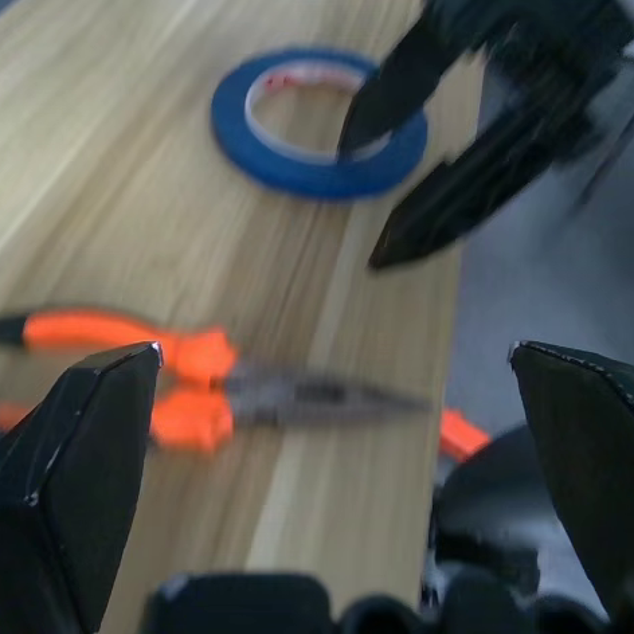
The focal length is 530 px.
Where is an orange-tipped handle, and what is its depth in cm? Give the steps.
Pixel: (203, 357)
Endpoints: (11, 316), (236, 361)
Apparent size = sqrt((236 - 11)**2 + (361 - 316)**2) = 229 px
True size ~ 8.5 cm
Depth = focal length * true size / apparent size = 530 * 8.5 / 229 = 19.7 cm
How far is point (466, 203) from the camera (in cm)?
16.8
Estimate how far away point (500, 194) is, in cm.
16.9
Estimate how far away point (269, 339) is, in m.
0.213
